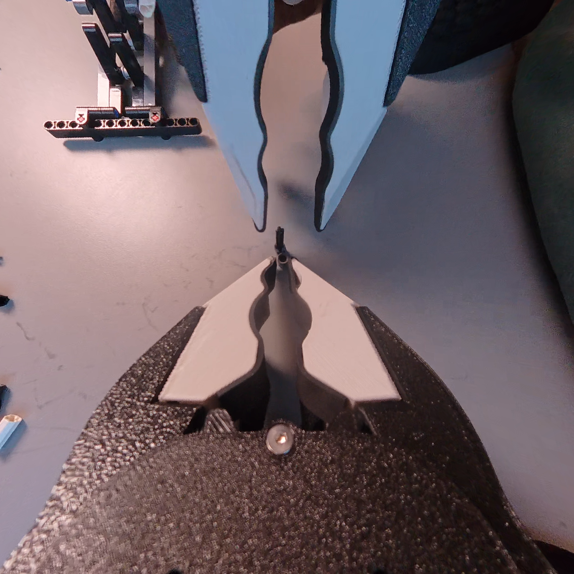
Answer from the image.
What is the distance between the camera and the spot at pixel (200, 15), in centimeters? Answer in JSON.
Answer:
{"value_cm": 8.0}
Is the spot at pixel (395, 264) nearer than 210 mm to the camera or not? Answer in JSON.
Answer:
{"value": true}
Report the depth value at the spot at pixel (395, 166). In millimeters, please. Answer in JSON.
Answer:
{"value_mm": 180}
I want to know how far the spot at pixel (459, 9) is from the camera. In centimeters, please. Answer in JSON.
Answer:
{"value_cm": 19.2}
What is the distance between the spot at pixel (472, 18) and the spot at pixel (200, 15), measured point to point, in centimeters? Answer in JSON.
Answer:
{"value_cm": 24.2}
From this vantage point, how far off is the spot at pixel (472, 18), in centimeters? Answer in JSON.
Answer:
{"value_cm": 19.1}
